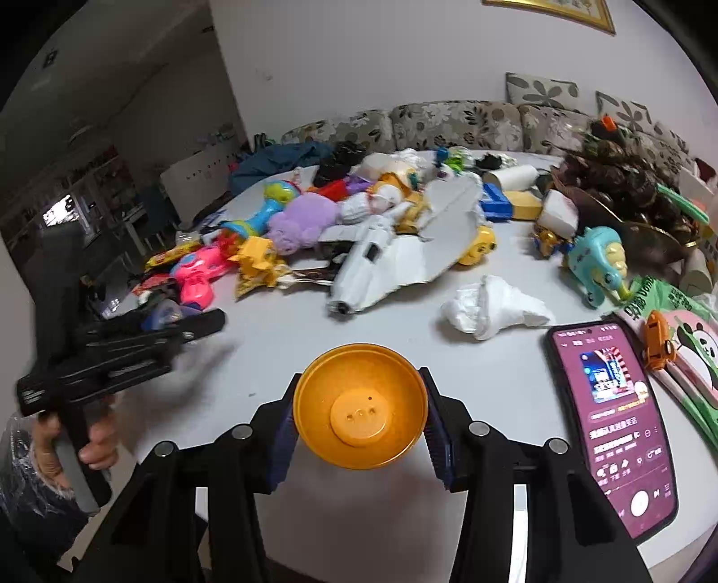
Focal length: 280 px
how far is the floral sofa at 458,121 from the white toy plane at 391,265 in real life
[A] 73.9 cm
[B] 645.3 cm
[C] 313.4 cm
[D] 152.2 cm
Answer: D
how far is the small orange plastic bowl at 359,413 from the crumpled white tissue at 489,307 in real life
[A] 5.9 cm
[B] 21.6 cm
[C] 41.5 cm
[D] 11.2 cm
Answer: D
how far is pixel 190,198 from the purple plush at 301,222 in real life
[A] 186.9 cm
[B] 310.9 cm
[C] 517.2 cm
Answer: B
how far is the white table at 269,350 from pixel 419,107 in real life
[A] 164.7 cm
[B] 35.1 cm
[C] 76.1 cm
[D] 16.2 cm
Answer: A
